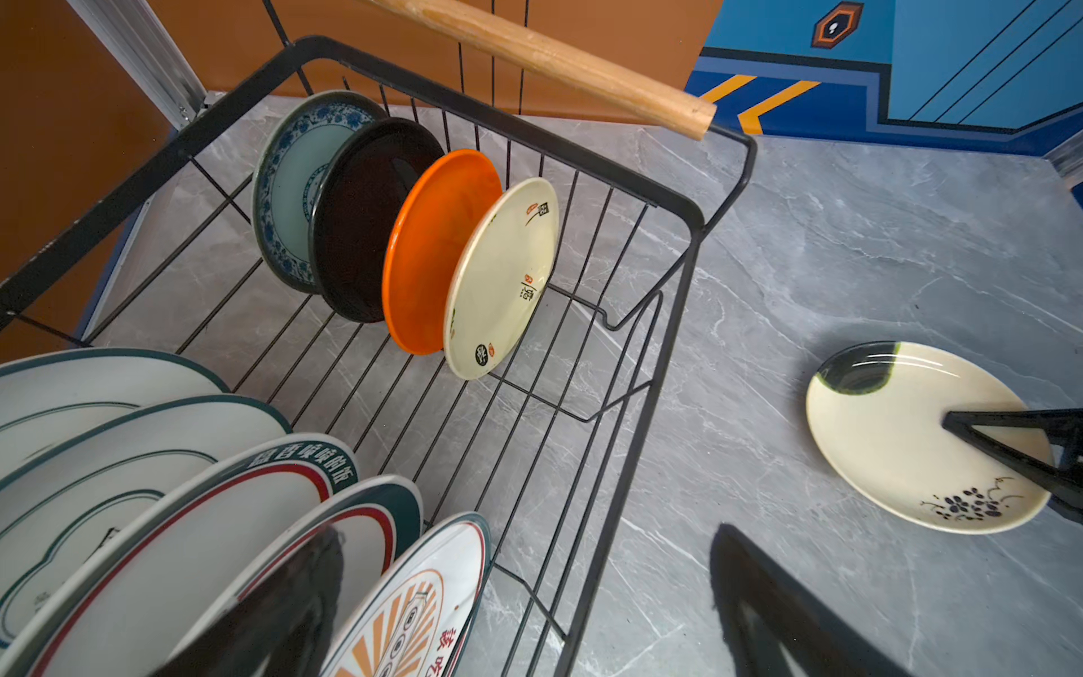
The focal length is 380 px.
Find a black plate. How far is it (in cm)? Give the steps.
Position in the image: (389, 153)
Endpoints: (332, 307), (401, 118)
Apparent span = sqrt((401 - 332)^2 + (307 - 118)^2) = 201 px
True span ≈ 13.6 cm
Distance from the camera = focal length * true span / apparent span = 380 * 13.6 / 201 = 25.7 cm
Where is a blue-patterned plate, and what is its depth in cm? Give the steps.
Position in the image: (310, 135)
Endpoints: (270, 268), (341, 90)
Apparent span = sqrt((341 - 270)^2 + (268 - 90)^2) = 192 px
True span ≈ 13.2 cm
Distance from the camera = focal length * true span / apparent span = 380 * 13.2 / 192 = 26.1 cm
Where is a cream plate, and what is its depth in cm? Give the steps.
Position in the image: (885, 388)
Endpoints: (892, 511), (970, 363)
Apparent span = sqrt((970 - 892)^2 + (511 - 363)^2) = 167 px
True span ≈ 14.1 cm
Distance from the camera = focal length * true span / apparent span = 380 * 14.1 / 167 = 32.1 cm
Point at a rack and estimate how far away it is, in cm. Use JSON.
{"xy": [516, 438], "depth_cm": 32.9}
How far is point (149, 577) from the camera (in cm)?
16.3
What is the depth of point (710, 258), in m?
0.419
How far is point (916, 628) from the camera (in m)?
0.300
